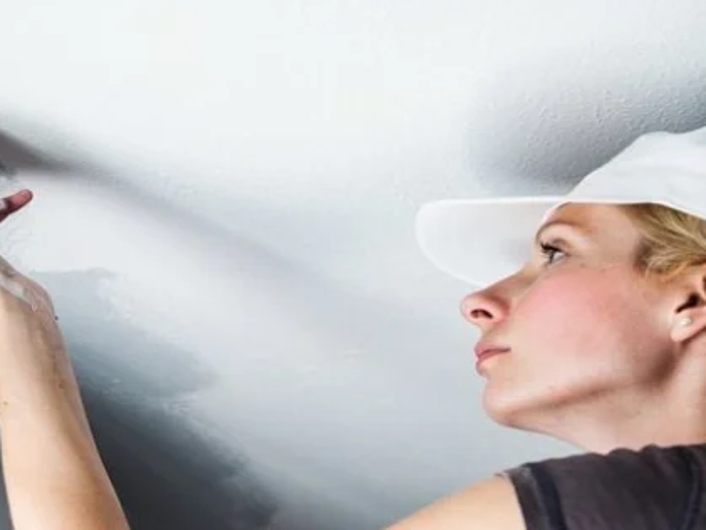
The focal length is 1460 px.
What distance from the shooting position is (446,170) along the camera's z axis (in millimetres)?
1301

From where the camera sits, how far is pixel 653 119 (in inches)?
49.4

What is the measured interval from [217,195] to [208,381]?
33 centimetres

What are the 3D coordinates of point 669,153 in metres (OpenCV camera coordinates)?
(0.24, -0.08, 1.13)

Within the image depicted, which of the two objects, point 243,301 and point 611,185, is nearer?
point 611,185

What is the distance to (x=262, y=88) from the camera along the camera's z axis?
1204mm

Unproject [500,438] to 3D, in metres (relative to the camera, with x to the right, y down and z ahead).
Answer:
(0.17, 0.21, 1.72)

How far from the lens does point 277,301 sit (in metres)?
1.46

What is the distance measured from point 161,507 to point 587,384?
898 millimetres

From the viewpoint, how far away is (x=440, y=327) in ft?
4.98

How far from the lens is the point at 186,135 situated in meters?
1.25

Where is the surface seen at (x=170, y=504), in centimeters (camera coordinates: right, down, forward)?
(-23, 30, 185)

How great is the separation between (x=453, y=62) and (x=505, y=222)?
0.55ft

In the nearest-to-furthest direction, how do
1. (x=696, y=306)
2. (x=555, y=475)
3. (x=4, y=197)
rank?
1. (x=555, y=475)
2. (x=696, y=306)
3. (x=4, y=197)

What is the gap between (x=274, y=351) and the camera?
1.54 m

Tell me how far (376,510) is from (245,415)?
326 millimetres

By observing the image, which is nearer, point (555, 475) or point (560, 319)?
point (555, 475)

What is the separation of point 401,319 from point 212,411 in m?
0.27

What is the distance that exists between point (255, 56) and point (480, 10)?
0.59 feet

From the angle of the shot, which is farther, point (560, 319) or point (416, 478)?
point (416, 478)

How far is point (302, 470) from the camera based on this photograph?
1787mm

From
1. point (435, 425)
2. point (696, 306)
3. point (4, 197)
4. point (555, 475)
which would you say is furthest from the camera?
point (435, 425)

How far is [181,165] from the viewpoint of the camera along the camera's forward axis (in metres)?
1.28
